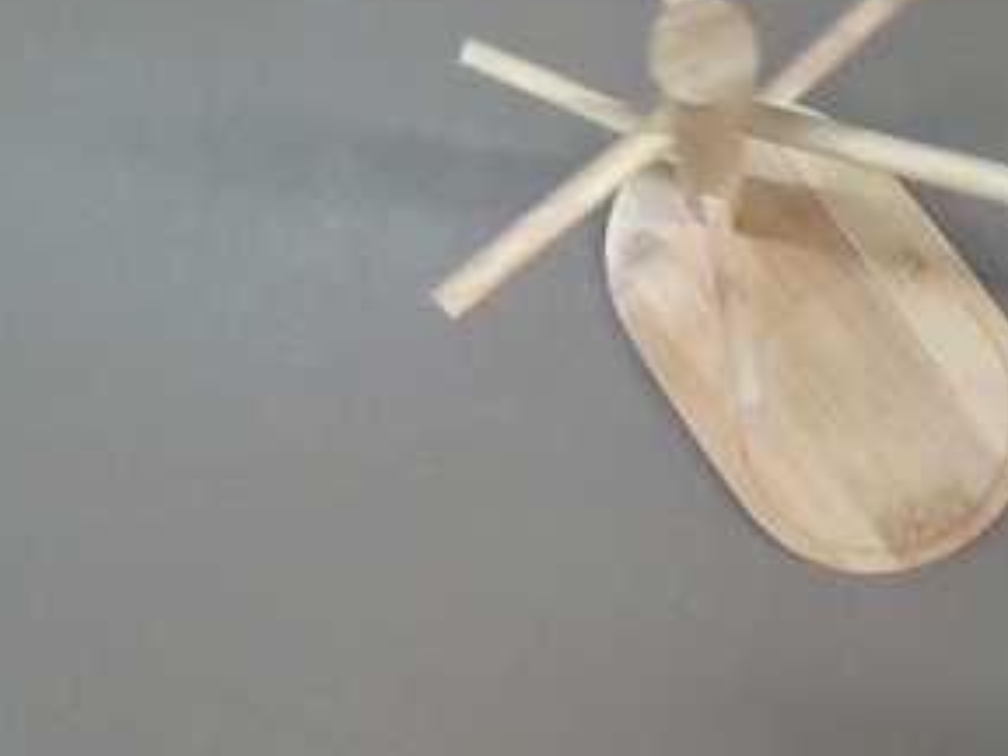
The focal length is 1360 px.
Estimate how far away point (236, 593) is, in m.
0.622
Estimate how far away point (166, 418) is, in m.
0.614
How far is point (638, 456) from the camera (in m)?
0.606
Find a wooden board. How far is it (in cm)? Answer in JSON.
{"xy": [887, 439], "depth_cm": 59.1}
